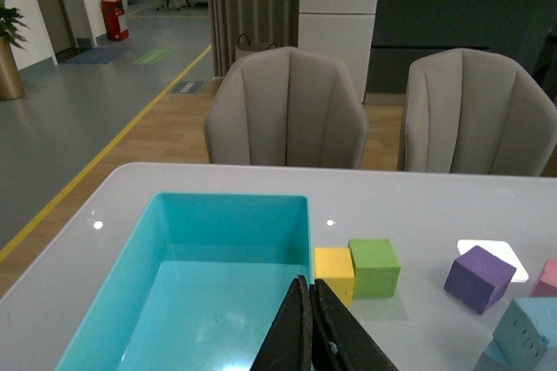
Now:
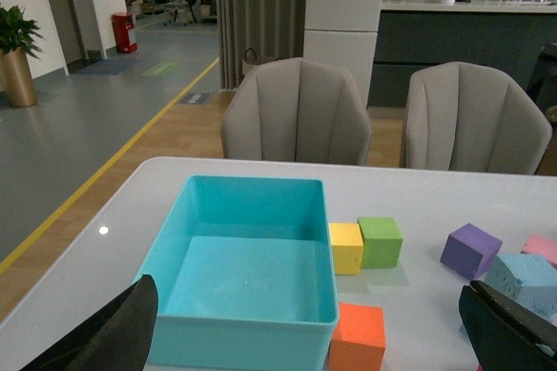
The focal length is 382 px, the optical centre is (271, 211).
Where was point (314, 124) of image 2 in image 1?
[304, 122]
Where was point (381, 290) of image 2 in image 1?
[375, 327]
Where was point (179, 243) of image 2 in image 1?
[142, 274]
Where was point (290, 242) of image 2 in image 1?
[272, 268]
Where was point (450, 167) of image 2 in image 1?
[453, 164]
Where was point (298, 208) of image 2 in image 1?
[281, 226]
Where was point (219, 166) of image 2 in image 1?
[197, 174]
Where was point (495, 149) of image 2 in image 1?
[503, 146]
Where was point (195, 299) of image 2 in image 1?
[159, 343]
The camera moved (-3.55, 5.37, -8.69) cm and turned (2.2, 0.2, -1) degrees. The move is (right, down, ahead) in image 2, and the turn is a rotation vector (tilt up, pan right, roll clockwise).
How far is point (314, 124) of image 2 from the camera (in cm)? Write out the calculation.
In image 1: (304, 122)
Lens distortion: small
Corrected for the turn = (304, 122) rotated by (-2.2, -0.2, 1) degrees = (304, 138)
Disparity in y = 138 − 124 = 14 px
Pixels from centre = 138 − 211 = -73 px
Depth = (focal length × move down − pixels from centre × move ahead) ÷ disparity = (382 × 5.37 − (-73) × (-8.69)) ÷ 14 = (2051.34 − 634.37) ÷ 14 = 1416.97 ÷ 14 = 101.2 cm
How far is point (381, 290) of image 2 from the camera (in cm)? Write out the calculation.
In image 1: (375, 327)
Lens distortion: small
Corrected for the turn = (375, 327) rotated by (-2.2, -0.2, 1) degrees = (373, 345)
Disparity in y = 345 − 290 = 55 px
Pixels from centre = 345 − 211 = 134 px
Depth = (focal length × move down − pixels from centre × move ahead) ÷ disparity = (382 × 5.37 − 134 × (-8.69)) ÷ 55 = (2051.34 − (-1164.46)) ÷ 55 = 3215.8 ÷ 55 = 58.5 cm
